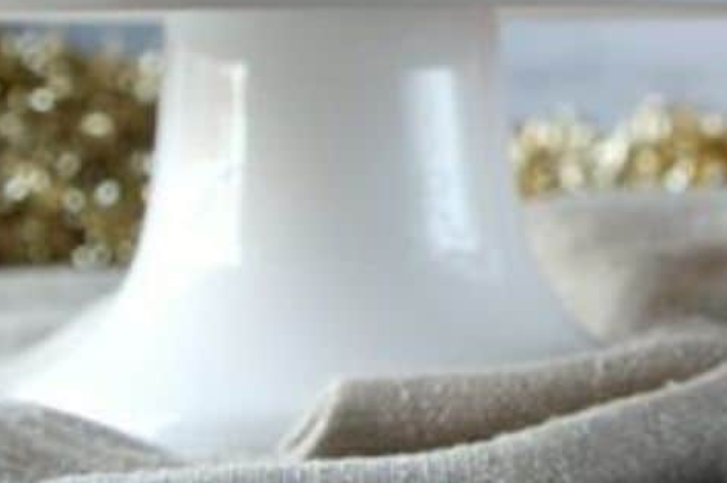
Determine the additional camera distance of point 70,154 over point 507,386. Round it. It's 0.35m deeper.
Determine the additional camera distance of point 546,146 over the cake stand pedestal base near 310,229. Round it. It's 0.33m deeper.
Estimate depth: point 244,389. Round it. Depth: 0.81m.
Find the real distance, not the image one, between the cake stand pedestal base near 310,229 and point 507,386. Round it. approx 0.06m
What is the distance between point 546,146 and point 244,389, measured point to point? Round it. 0.34m
